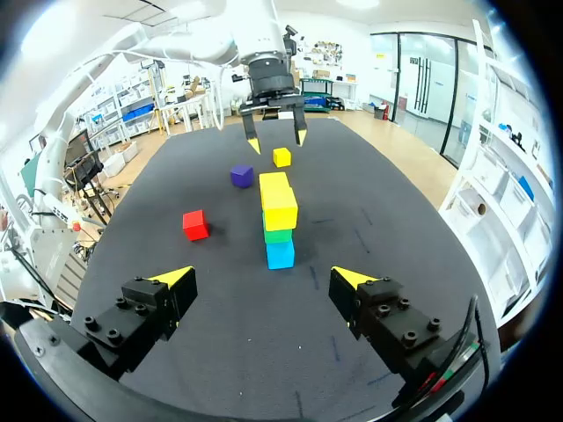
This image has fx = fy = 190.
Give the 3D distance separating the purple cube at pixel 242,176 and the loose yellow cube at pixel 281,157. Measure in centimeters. roughly 10.5 cm
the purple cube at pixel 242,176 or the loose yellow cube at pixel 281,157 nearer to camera the purple cube
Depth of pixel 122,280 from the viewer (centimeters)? roughly 19.4 cm
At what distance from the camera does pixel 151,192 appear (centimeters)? roughly 35.6 cm
